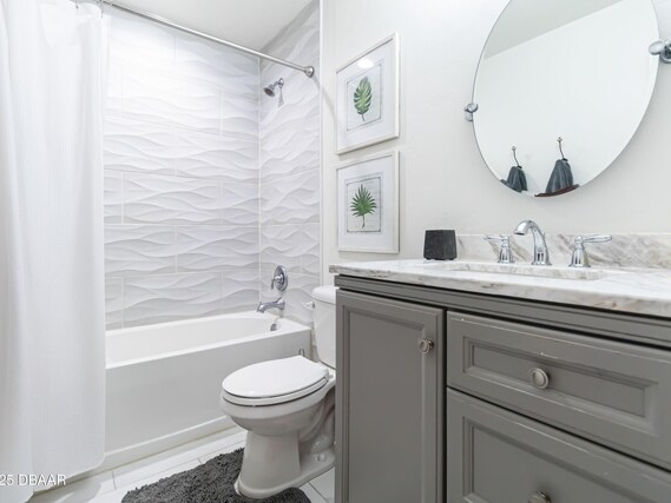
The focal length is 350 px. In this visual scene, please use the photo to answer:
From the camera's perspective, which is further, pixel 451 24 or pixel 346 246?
pixel 346 246

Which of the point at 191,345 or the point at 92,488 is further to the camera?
the point at 191,345

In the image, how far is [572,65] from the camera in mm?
1033

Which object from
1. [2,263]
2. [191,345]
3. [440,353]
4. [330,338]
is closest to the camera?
[440,353]

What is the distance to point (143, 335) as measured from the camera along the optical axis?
222 cm

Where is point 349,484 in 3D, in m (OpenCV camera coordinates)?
(0.04, 0.70, 1.05)

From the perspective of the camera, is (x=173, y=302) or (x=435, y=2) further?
(x=173, y=302)

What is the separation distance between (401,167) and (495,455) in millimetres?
1176

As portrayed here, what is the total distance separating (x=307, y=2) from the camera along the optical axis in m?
2.14

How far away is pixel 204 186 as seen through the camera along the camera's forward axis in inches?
98.9

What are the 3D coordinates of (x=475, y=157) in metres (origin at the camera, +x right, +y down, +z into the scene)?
(0.52, -0.35, 1.28)

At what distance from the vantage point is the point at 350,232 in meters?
1.85

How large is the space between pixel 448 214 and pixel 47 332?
159 cm

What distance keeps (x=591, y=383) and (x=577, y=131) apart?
81 centimetres

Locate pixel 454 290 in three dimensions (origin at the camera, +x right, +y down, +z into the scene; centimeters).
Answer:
(26, 8, 76)

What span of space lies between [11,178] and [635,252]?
197 centimetres

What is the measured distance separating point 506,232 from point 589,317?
0.69 metres

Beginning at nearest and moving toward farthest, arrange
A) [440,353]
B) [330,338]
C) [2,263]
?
[440,353] < [2,263] < [330,338]

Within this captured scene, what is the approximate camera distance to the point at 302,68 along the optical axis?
211cm

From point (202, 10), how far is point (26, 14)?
111 centimetres

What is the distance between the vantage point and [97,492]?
4.73ft

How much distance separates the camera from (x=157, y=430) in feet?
5.57

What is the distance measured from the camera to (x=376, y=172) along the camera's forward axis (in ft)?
5.49
